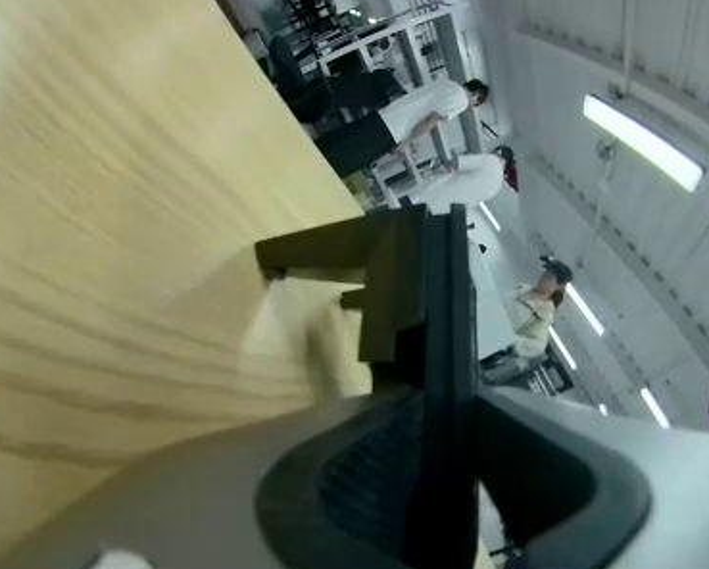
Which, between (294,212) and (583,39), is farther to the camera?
(583,39)

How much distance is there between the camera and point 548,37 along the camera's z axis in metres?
1.710

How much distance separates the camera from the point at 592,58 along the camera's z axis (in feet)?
4.426

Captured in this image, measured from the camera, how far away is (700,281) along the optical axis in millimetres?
1335

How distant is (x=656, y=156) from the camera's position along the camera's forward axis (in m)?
1.088

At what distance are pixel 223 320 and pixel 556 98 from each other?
360.8 centimetres

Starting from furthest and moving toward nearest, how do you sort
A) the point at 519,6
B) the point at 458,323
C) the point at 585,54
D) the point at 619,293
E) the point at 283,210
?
the point at 619,293 > the point at 519,6 > the point at 585,54 > the point at 283,210 > the point at 458,323

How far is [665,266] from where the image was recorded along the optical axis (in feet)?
5.638

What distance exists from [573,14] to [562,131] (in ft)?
4.489

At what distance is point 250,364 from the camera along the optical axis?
0.123 meters

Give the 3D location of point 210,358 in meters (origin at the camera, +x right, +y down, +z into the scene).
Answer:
(-0.052, 0.027, 0.105)

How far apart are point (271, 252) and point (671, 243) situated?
3083 millimetres

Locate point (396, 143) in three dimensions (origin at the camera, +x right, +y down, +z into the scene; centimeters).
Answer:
(26.8, -101.2, 192.0)

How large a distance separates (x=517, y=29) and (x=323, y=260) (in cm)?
358.1

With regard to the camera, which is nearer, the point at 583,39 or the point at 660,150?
the point at 660,150

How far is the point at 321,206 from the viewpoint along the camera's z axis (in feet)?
0.976

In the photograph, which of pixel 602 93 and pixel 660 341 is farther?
pixel 660 341

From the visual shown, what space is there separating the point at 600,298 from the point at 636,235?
1.637 meters

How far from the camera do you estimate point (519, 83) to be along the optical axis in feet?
8.402

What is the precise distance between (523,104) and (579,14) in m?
1.536

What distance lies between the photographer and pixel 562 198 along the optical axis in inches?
114.58

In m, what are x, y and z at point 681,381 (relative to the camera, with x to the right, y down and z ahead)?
(3.606, 1.306, 1.945)

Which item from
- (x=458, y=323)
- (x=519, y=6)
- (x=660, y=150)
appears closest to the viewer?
(x=458, y=323)
